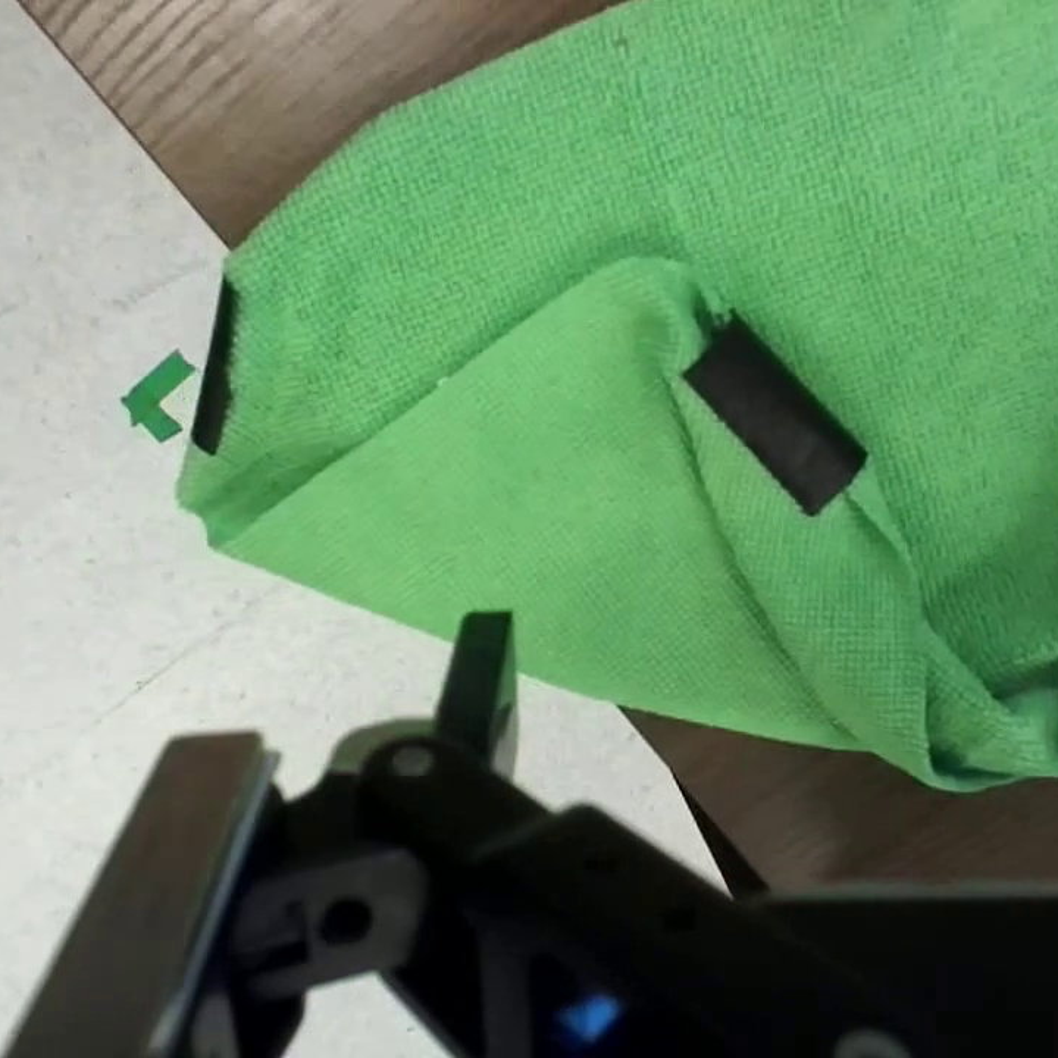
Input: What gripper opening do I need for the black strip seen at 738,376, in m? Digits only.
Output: 0.018
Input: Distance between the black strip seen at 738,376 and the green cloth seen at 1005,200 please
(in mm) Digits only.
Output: 71
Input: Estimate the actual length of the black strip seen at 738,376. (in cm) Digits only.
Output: 4.5
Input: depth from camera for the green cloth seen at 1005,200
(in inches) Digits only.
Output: 9.5
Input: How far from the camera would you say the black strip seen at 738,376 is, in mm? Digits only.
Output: 246
